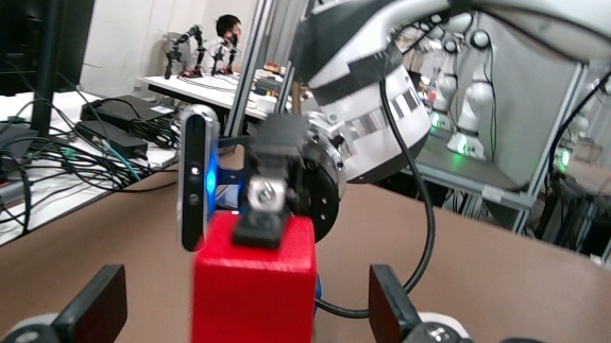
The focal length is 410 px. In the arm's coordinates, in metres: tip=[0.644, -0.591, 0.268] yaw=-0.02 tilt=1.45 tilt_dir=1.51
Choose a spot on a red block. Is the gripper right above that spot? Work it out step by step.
Red block: pixel (253, 293)
Spot straight below the gripper: (247, 275)
Gap right in the picture ~ 0.004 m
Gap up in the picture ~ -0.003 m
Picture right, in the arm's axes = (cos(yaw), sin(yaw)) = (cos(-0.02), sin(-0.02)) = (1.000, -0.020)
Picture up, in the arm's axes = (-sin(yaw), cos(yaw)) = (0.020, 1.000)
Move = gap right * picture right + gap up * picture up = 0.004 * (1.000, -0.020) + (-0.003) * (0.020, 1.000) = (0.004, -0.003) m
Goal = tip + move = (0.644, -0.591) + (0.004, -0.003) = (0.648, -0.594) m
Distance to move = sqrt(0.004**2 + (-0.003)**2) = 0.005 m
Lined up (within 0.02 m)? 0.005 < 0.02, so yes
